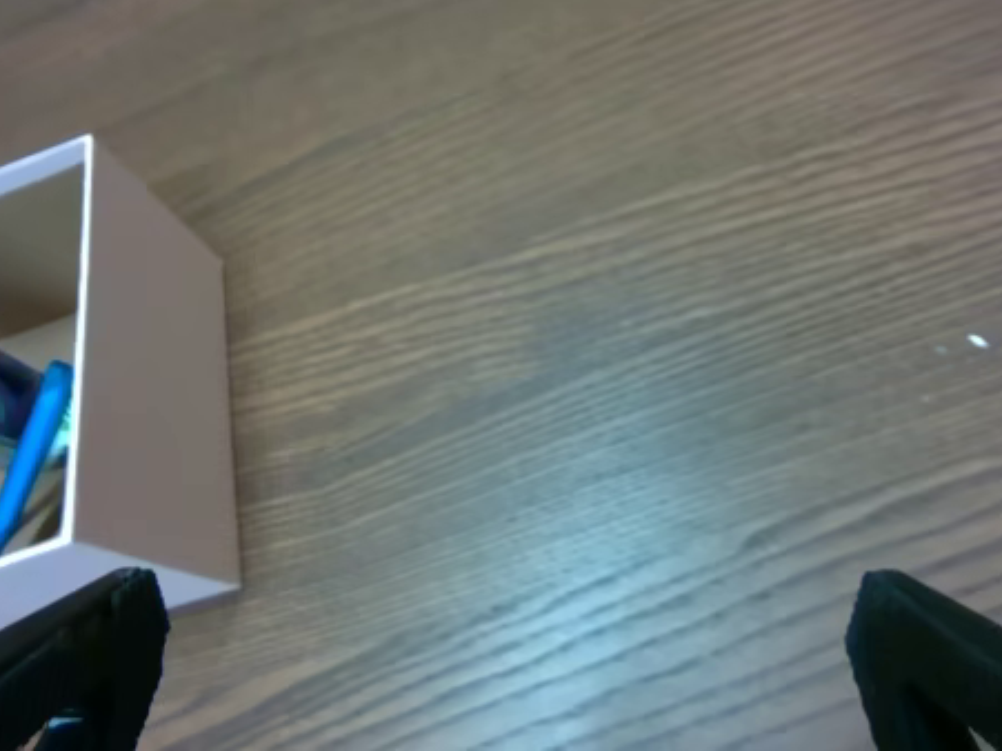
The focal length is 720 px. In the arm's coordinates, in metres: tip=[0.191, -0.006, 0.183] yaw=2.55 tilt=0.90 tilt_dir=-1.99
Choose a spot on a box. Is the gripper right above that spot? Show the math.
Box: at (41, 252)
Going straight down, the gripper lands at: (609, 669)
Gap right in the image ≈ -0.274 m
Gap up in the image ≈ 0.192 m
Image right, in the arm's axes = (cos(yaw), sin(yaw)) = (cos(2.55), sin(2.55)) = (-0.830, 0.558)
Image up, in the arm's axes = (-sin(yaw), cos(yaw)) = (-0.558, -0.830)
Move = gap right · image right + gap up · image up = -0.274 · (-0.830, 0.558) + 0.192 · (-0.558, -0.830) = (0.120, -0.312) m
New position = tip + move = (0.191, -0.006) + (0.120, -0.312) = (0.311, -0.318) m
Distance to move = √(0.120² + (-0.312)²) = 0.334 m
Lined up (within 0.02 m)? 0.334 ≥ 0.02, so no
